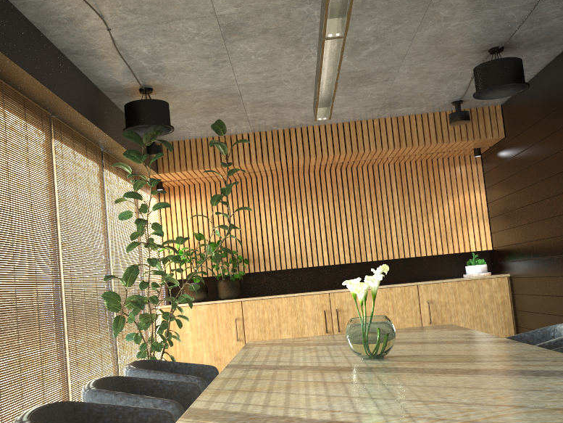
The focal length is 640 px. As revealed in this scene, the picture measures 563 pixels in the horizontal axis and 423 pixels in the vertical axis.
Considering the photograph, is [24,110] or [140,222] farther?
[140,222]

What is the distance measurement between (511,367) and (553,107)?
479 cm

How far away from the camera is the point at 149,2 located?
4608mm

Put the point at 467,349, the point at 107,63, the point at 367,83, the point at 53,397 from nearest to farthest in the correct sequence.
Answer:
1. the point at 467,349
2. the point at 53,397
3. the point at 107,63
4. the point at 367,83

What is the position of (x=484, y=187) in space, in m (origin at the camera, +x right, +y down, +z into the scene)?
(3.00, -0.35, 9.70)

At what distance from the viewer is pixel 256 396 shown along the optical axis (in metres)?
2.80

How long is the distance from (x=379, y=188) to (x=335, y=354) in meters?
5.84

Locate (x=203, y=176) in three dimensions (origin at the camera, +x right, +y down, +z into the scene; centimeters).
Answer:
(-113, -50, 923)

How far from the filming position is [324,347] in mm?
4629

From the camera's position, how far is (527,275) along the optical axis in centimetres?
825

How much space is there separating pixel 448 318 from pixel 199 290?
3494 mm

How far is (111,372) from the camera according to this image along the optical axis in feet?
21.4

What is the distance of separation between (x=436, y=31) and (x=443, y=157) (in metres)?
4.12

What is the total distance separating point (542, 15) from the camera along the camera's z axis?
18.7 feet

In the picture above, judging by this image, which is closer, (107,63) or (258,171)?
(107,63)

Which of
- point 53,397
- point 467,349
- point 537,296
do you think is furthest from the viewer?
point 537,296

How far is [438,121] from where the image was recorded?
8676mm

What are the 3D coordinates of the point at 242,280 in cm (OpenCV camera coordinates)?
(-60, 106, 984)

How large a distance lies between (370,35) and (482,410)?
4177 millimetres

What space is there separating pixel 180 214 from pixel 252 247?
3.97 ft

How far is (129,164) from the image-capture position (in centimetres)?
791

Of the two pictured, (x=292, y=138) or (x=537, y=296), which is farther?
(x=292, y=138)

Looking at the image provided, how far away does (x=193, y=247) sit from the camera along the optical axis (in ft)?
31.9
